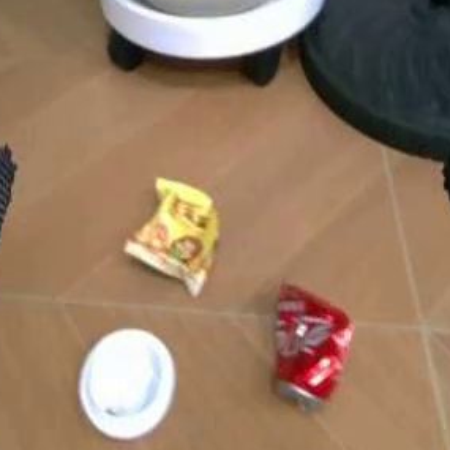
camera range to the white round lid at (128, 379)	51.0 centimetres
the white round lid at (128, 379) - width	9.7 centimetres
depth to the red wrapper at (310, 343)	47.4 centimetres
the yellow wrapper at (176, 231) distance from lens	61.8 centimetres
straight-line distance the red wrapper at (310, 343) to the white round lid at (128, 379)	18.1 centimetres
